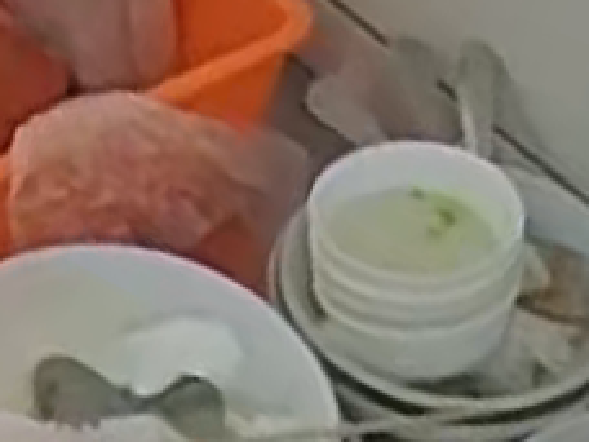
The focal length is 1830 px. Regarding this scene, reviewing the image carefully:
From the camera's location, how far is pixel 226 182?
0.859 meters

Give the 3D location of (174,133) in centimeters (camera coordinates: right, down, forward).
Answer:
(-5.4, -4.0, 83.5)

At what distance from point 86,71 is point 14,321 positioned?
0.199 meters

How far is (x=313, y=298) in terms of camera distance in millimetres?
802

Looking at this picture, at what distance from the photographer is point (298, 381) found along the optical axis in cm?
78.5

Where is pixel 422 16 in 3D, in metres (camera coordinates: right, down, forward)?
(0.068, -0.109, 0.977)

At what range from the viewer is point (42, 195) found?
0.819 metres

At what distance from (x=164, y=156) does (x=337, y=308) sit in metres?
0.108

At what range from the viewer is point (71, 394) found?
2.566 ft

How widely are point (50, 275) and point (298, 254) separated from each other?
4.31 inches

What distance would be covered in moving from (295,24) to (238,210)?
0.326 feet

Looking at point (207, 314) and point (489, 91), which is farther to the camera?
point (489, 91)

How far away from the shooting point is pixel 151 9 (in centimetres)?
93.6

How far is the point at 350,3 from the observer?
1.002m

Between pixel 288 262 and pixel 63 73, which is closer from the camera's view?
pixel 288 262

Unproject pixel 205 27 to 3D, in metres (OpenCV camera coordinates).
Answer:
(-0.045, -0.099, 0.945)

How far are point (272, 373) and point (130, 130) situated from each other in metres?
0.131

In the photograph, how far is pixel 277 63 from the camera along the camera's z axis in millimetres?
900

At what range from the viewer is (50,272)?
0.778 m

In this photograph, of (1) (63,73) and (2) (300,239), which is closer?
(2) (300,239)

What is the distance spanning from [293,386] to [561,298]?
13.9cm
